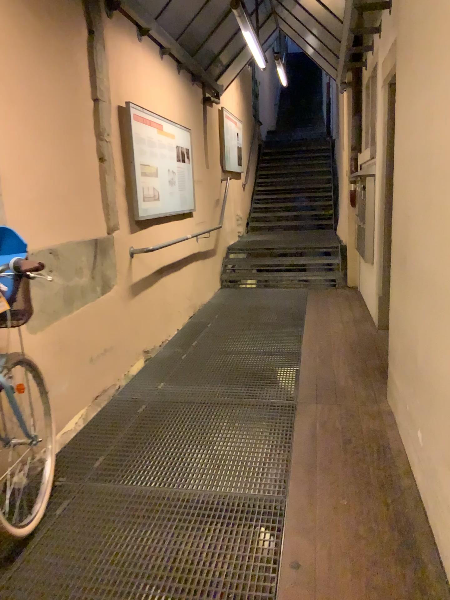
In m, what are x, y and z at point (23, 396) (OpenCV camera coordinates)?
(-0.81, 0.41, 2.01)

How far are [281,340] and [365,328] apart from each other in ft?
2.77

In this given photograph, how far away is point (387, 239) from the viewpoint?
4.56 m

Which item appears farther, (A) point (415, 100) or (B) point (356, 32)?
(B) point (356, 32)

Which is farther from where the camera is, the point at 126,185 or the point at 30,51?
the point at 126,185

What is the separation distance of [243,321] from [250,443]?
2.43 metres

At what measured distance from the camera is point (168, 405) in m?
3.13

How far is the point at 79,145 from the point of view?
3.25m

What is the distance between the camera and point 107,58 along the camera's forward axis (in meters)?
3.58

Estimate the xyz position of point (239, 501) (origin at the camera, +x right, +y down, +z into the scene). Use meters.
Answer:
(0.06, 0.89, 2.12)

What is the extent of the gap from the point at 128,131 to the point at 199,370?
6.33 feet

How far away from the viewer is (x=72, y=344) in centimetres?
294

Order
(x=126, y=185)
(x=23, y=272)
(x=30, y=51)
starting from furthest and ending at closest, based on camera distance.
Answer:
1. (x=126, y=185)
2. (x=30, y=51)
3. (x=23, y=272)

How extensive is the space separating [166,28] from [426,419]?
391 cm

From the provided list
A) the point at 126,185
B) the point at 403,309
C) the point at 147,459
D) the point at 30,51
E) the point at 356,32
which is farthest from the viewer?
the point at 356,32

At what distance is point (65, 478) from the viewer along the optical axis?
232 cm

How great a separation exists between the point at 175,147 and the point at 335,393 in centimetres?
301

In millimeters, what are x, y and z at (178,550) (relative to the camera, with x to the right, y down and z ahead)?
(-169, 949, 1834)

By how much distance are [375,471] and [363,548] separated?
1.71 ft

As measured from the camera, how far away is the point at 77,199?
3.21 m

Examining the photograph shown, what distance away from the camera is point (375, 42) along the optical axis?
3916 millimetres

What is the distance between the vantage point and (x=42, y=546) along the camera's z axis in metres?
1.89

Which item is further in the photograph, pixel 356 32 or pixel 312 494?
pixel 356 32
